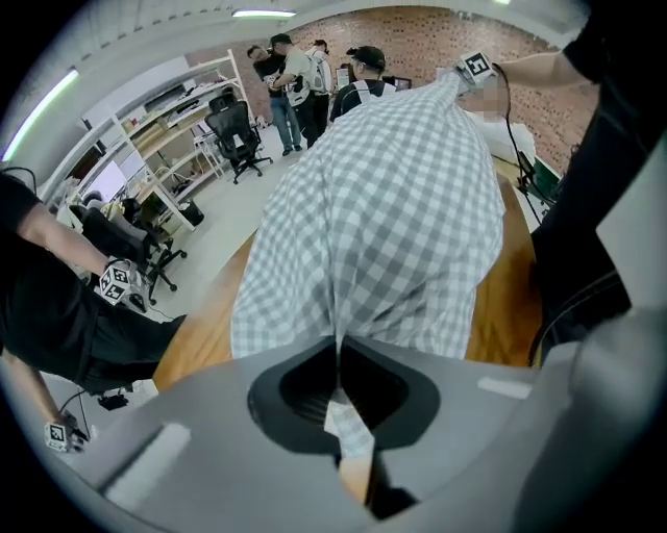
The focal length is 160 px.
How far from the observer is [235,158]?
153.1 centimetres
